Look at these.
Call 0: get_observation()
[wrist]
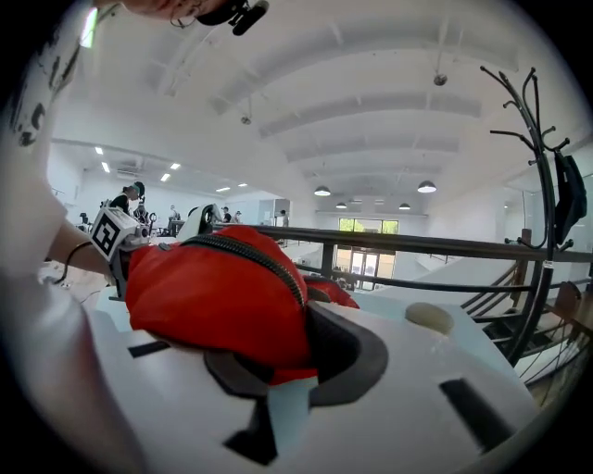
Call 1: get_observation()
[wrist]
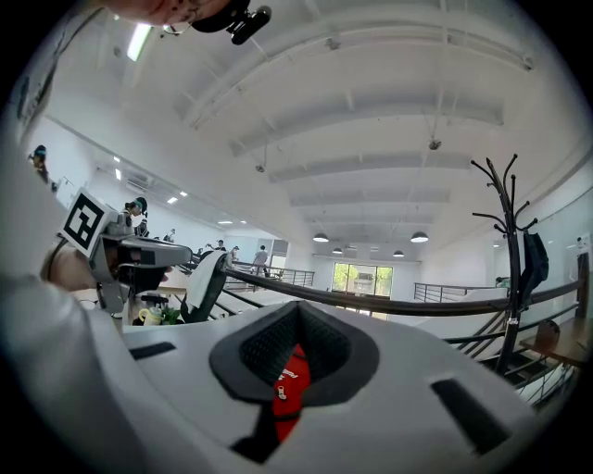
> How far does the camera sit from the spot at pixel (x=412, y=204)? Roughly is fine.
3.7 metres from the camera.
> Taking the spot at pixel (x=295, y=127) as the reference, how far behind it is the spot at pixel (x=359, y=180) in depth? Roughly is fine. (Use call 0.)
Around 2.4 metres deeper.
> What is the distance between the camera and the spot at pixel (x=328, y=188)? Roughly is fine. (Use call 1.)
Close to 4.4 metres.
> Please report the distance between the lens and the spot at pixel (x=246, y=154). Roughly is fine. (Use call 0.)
3.5 metres from the camera.
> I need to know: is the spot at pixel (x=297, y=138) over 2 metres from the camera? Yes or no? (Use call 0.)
yes
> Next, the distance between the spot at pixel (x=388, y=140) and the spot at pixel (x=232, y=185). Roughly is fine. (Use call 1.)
Best guess: 3.8 metres.
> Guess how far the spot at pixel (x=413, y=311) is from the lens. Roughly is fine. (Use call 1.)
Roughly 0.6 metres.
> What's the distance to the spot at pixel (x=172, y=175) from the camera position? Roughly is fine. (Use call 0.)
Somewhere near 4.7 metres.
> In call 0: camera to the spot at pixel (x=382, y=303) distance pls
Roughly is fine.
Roughly 0.5 metres from the viewpoint.
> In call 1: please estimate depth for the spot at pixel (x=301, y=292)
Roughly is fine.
Estimated at 1.0 metres.
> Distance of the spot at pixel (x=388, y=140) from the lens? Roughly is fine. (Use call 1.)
Approximately 2.3 metres.
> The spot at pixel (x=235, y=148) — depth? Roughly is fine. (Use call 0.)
Roughly 3.2 metres from the viewpoint.
